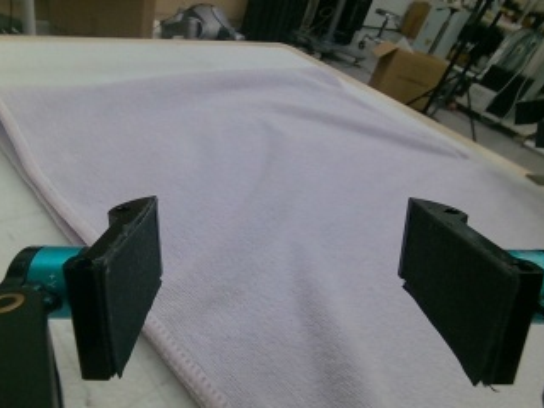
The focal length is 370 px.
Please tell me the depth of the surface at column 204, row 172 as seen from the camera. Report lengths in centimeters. Estimated at 24.0 centimeters.
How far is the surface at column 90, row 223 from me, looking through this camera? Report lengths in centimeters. Looks like 17.5 centimeters.
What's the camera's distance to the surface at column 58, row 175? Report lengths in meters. Close to 0.195 meters.
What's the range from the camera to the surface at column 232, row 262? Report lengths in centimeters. Its depth is about 18.5 centimeters.
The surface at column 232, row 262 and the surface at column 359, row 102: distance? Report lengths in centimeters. About 32.2 centimeters.
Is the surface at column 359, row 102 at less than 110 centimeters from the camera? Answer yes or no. yes
